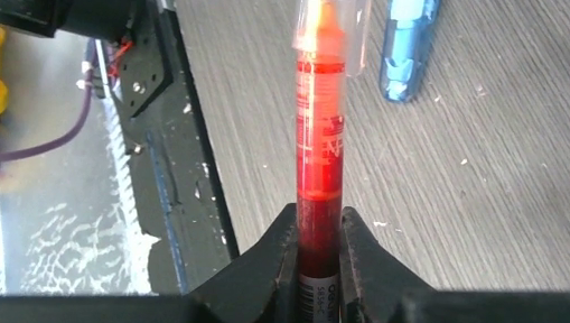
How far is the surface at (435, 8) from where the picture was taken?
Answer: About 9.1 inches
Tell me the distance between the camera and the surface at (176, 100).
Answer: About 16.1 inches
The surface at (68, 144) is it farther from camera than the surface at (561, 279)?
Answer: Yep
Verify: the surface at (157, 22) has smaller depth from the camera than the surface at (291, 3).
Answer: Nope
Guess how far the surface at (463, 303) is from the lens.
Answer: About 1.3 inches
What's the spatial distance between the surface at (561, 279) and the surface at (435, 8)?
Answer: About 5.4 inches
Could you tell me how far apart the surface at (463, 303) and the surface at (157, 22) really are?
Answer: About 17.2 inches
